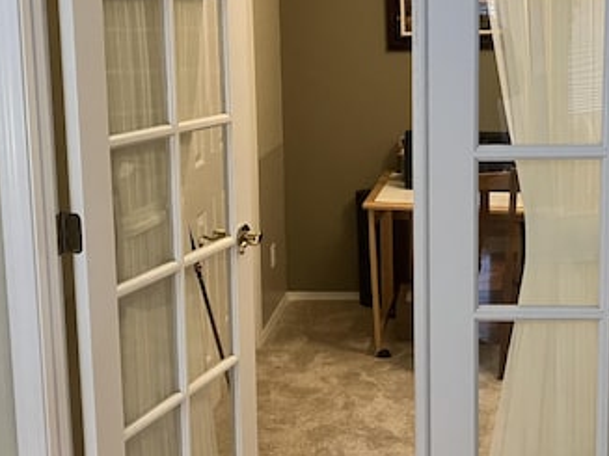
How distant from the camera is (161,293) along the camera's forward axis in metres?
2.41

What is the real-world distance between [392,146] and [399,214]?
67 centimetres

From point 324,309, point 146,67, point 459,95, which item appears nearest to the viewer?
point 459,95

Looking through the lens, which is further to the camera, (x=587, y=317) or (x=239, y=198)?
(x=239, y=198)

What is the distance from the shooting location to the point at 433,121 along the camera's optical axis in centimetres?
186

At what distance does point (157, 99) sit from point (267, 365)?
2.11 m

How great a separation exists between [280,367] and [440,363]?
7.45 feet

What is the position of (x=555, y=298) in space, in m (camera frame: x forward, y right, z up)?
(1.93, 0.53, -0.15)

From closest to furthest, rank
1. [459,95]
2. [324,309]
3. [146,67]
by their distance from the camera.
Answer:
[459,95], [146,67], [324,309]

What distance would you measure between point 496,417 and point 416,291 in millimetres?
339

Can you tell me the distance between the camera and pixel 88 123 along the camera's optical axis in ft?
6.81

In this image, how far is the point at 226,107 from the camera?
102 inches

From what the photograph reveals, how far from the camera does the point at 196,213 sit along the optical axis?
251 cm

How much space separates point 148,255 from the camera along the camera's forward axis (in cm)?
235

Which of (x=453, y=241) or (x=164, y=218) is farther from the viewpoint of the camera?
(x=164, y=218)

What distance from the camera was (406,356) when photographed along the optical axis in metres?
4.23

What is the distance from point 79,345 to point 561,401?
108 centimetres

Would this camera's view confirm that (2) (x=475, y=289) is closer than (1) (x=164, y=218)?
Yes

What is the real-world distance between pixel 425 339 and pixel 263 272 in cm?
260

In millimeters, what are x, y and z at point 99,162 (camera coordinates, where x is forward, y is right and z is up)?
(2119, -447, 146)

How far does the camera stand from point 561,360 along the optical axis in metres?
1.97

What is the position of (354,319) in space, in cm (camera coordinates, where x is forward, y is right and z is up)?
(474, 26, -46)

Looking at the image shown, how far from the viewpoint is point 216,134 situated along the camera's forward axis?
257cm
